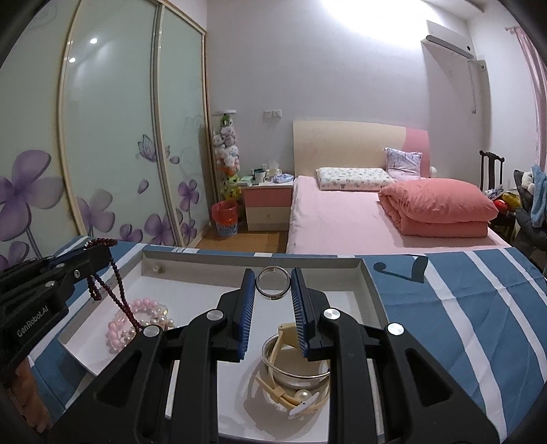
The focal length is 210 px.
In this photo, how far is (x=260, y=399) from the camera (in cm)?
12.5

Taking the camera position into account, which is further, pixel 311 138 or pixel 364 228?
pixel 311 138

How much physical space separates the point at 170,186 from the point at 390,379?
1653 mm

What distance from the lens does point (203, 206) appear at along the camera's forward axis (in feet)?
6.66

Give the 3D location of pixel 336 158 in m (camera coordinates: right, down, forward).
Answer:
(0.612, -0.611, 1.919)

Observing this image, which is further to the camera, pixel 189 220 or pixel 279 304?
pixel 189 220

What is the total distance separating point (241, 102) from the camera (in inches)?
74.53

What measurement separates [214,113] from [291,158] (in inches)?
36.12

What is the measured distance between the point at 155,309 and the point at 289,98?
210.6 cm

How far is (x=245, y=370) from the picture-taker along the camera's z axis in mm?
152

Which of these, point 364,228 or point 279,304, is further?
point 364,228

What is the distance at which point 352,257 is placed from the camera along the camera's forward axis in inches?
9.85

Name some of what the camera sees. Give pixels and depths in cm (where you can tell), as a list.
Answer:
- silver bangle (293,375)
- bed (342,218): 117.2 cm
- bedside cabinet (268,205): 191.3 cm
- folded salmon quilt (437,205): 81.6 cm
- pink bracelet (114,335)
- blue-and-white striped cloth (462,307)

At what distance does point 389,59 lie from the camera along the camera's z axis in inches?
57.57

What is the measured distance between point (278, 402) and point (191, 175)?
191.2 cm

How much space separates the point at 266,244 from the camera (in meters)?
1.82

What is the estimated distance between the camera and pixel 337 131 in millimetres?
1830

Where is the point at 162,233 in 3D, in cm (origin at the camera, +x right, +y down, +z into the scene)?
(-81.6, 8.9, 140.5)
